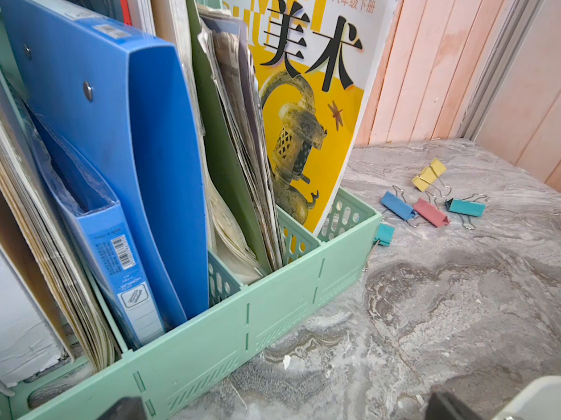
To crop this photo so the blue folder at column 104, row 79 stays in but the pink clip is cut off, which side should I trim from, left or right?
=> Right.
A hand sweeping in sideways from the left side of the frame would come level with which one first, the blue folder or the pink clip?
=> The blue folder.
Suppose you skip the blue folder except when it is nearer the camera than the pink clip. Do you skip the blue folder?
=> No.
